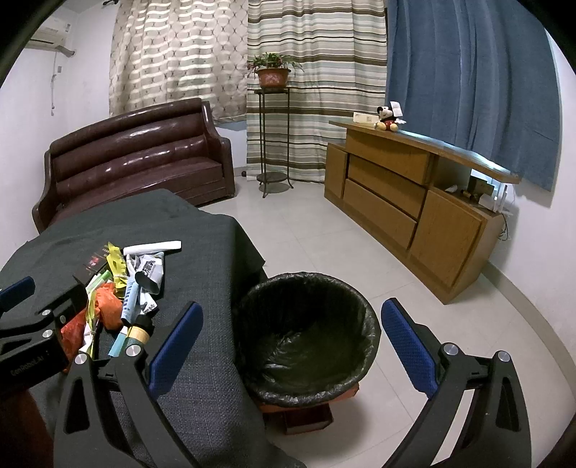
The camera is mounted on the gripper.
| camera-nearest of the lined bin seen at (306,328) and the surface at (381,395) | the lined bin seen at (306,328) |
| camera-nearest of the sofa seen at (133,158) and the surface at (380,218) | the surface at (380,218) |
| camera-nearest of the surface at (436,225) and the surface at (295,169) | the surface at (436,225) |
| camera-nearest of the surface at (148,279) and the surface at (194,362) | the surface at (194,362) |
